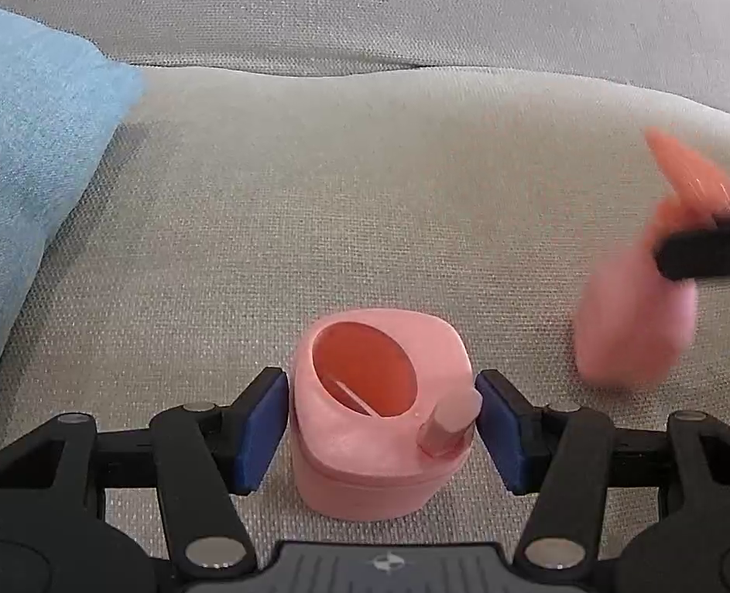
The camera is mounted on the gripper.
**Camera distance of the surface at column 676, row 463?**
7.7 centimeters.

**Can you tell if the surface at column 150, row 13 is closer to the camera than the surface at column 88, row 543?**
No.

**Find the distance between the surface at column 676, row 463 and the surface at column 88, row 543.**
8.2 centimeters.

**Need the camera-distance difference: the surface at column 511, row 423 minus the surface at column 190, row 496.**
3.7 centimeters.

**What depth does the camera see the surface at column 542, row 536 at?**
6.3 centimeters.

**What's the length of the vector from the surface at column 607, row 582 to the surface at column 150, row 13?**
45.5 centimeters.

